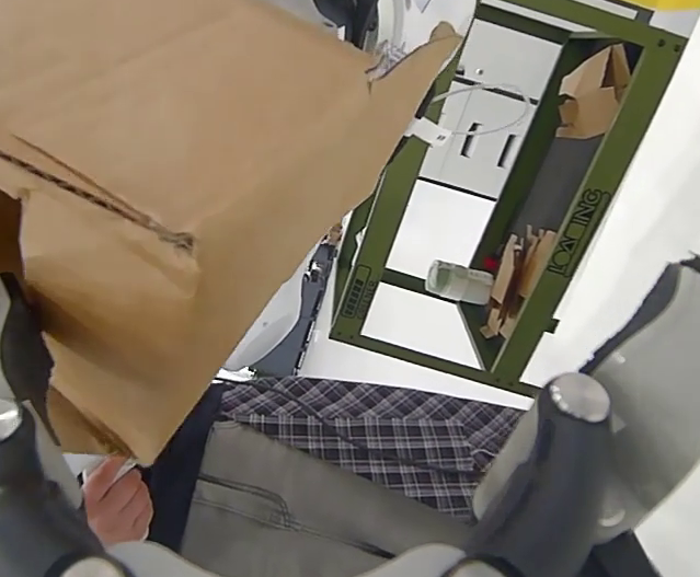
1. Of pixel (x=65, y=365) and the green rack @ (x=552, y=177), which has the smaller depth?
Pixel (x=65, y=365).
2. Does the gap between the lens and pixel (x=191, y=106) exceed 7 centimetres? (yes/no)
Yes.
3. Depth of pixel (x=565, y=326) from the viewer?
55.6 centimetres.
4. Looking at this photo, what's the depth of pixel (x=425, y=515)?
65.1 centimetres.
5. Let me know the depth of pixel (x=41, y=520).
6.3 centimetres.
